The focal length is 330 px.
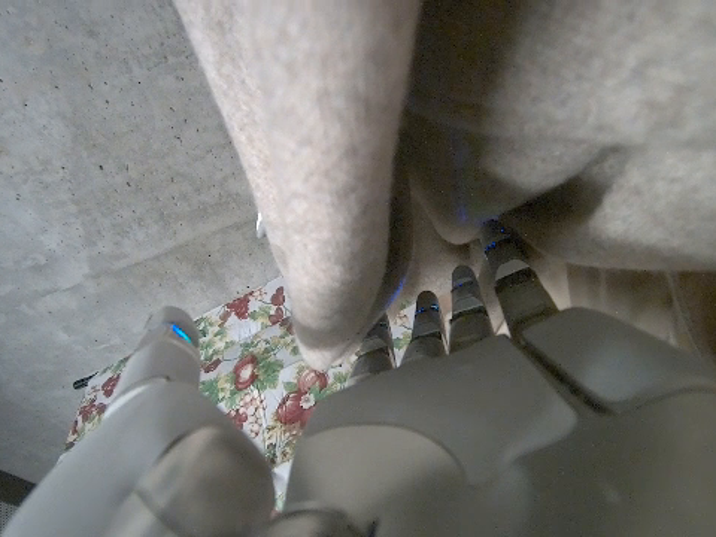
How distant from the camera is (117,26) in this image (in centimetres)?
61.3

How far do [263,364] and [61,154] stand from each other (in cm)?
58.9

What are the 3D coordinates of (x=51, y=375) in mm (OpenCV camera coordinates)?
(-945, 303, 1022)

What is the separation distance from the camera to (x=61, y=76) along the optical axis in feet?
2.088

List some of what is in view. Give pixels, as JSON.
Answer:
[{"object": "coat", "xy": [330, 178]}]

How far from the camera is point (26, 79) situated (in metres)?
0.627

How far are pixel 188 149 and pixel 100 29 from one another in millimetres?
225

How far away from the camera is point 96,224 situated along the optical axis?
2.652 feet

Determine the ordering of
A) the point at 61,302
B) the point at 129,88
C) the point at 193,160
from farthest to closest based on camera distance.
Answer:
the point at 61,302 → the point at 193,160 → the point at 129,88

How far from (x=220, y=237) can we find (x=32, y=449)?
109.3cm

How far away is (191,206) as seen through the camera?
2.756 ft

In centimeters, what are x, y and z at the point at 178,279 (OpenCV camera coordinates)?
(-51.1, 3.1, 94.7)

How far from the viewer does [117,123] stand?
699 mm

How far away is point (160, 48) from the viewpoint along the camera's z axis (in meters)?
0.645

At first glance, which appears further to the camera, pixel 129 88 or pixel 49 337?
pixel 49 337

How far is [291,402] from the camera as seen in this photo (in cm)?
71.1

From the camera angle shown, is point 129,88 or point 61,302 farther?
point 61,302

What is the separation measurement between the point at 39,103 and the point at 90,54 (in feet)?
0.460
